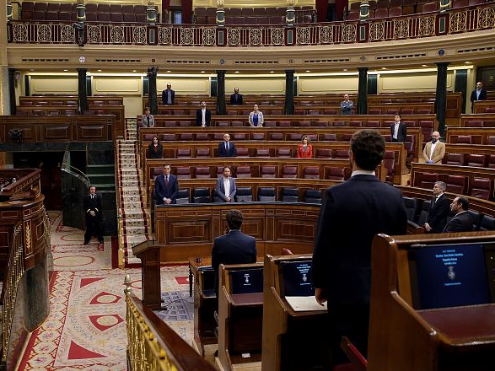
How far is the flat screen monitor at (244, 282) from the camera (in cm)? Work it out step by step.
Endpoints: (230, 280), (263, 280)
Physical size ≈ 26.3 cm
Apparent size = 263 - 230 = 33 px
Focal length ≈ 460 px
Depth = focal length × physical size / apparent size = 460 × 26.3 / 33 = 366.6 cm
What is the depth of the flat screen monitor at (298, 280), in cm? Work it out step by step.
Endpoints: (296, 260), (296, 296)
Physical size ≈ 20.2 cm
Apparent size = 296 - 260 = 36 px
Depth = focal length × physical size / apparent size = 460 × 20.2 / 36 = 258.1 cm
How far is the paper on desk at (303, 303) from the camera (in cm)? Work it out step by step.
Endpoints: (288, 304), (326, 303)
Physical size ≈ 18.3 cm
Apparent size = √((326 - 288)² + (304 - 303)²) = 38 px
Depth = focal length × physical size / apparent size = 460 × 18.3 / 38 = 221.5 cm
